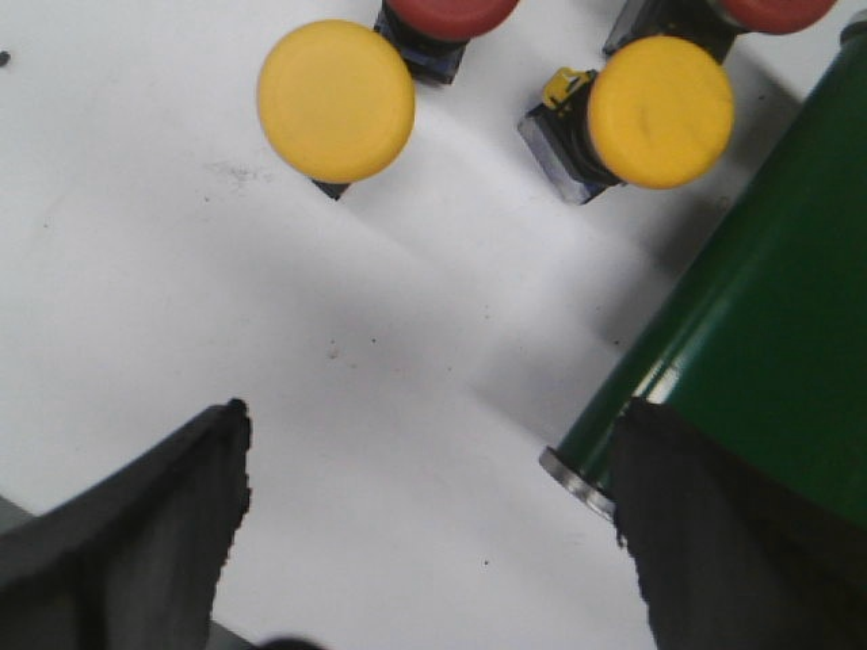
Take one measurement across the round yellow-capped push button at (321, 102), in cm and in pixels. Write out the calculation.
True size ≈ 3.7 cm
Endpoints: (259, 102), (413, 102)
Apparent size = 413 - 259 = 154 px
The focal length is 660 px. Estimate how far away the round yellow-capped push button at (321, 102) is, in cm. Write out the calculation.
Distance from the camera = focal length * true size / apparent size = 660 * 3.7 / 154 = 15.9 cm
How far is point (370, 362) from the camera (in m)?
0.24
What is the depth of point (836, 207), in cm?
18.3
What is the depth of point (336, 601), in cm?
25.1
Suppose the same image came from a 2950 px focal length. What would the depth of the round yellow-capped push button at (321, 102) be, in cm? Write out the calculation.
Distance from the camera = focal length * true size / apparent size = 2950 * 3.7 / 154 = 70.9 cm
